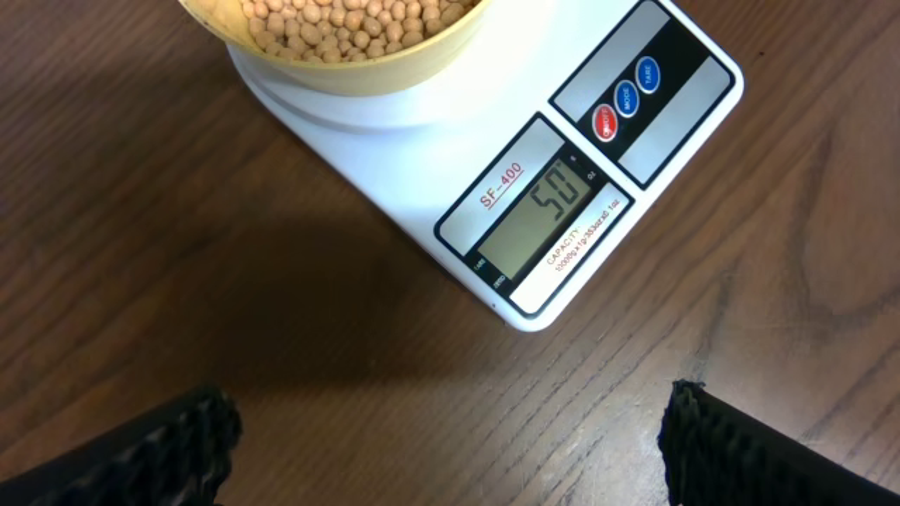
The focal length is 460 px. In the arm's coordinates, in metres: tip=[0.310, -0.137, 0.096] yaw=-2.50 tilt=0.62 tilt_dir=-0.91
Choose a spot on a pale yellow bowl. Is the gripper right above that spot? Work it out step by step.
Pale yellow bowl: pixel (380, 76)
Where the gripper would land: (455, 374)
Offset right in the image ≈ -0.024 m
Offset up in the image ≈ 0.099 m
Image right, in the arm's axes = (cos(yaw), sin(yaw)) = (cos(-2.50), sin(-2.50)) = (-0.801, -0.598)
Image up, in the arm's axes = (-sin(yaw), cos(yaw)) = (0.598, -0.801)
Move = offset right × image right + offset up × image up = -0.024 × (-0.801, -0.598) + 0.099 × (0.598, -0.801) = (0.078, -0.065) m
Target = tip + move = (0.310, -0.137) + (0.078, -0.065) = (0.388, -0.202) m
Length of the move = √(0.078² + (-0.065)²) = 0.102 m
Lined up (within 0.02 m)? 0.102 ≥ 0.02, so no
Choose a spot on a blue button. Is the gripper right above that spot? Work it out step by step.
Blue button: pixel (648, 76)
Where the gripper would land: (455, 374)
Offset right in the image ≈ 0.081 m
Offset up in the image ≈ 0.124 m
Image right, in the arm's axes = (cos(yaw), sin(yaw)) = (cos(-2.50), sin(-2.50)) = (-0.801, -0.598)
Image up, in the arm's axes = (-sin(yaw), cos(yaw)) = (0.598, -0.801)
Move = offset right × image right + offset up × image up = 0.081 × (-0.801, -0.598) + 0.124 × (0.598, -0.801) = (0.009, -0.148) m
Target = tip + move = (0.310, -0.137) + (0.009, -0.148) = (0.319, -0.285) m
Length of the move = √(0.009² + (-0.148)²) = 0.148 m
Lined up (within 0.02 m)? 0.148 ≥ 0.02, so no
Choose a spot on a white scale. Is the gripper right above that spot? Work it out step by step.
White scale: pixel (516, 159)
Where the gripper would land: (455, 374)
Offset right in the image ≈ 0.025 m
Offset up in the image ≈ 0.085 m
Image right, in the arm's axes = (cos(yaw), sin(yaw)) = (cos(-2.50), sin(-2.50)) = (-0.801, -0.598)
Image up, in the arm's axes = (-sin(yaw), cos(yaw)) = (0.598, -0.801)
Move = offset right × image right + offset up × image up = 0.025 × (-0.801, -0.598) + 0.085 × (0.598, -0.801) = (0.031, -0.083) m
Target = tip + move = (0.310, -0.137) + (0.031, -0.083) = (0.341, -0.220) m
Length of the move = √(0.031² + (-0.083)²) = 0.089 m
Lined up (within 0.02 m)? 0.089 ≥ 0.02, so no
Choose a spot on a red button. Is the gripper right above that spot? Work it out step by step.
Red button: pixel (605, 114)
Where the gripper would land: (455, 374)
Offset right in the image ≈ 0.062 m
Offset up in the image ≈ 0.106 m
Image right, in the arm's axes = (cos(yaw), sin(yaw)) = (cos(-2.50), sin(-2.50)) = (-0.801, -0.598)
Image up, in the arm's axes = (-sin(yaw), cos(yaw)) = (0.598, -0.801)
Move = offset right × image right + offset up × image up = 0.062 × (-0.801, -0.598) + 0.106 × (0.598, -0.801) = (0.014, -0.122) m
Target = tip + move = (0.310, -0.137) + (0.014, -0.122) = (0.324, -0.259) m
Length of the move = √(0.014² + (-0.122)²) = 0.123 m
Lined up (within 0.02 m)? 0.123 ≥ 0.02, so no
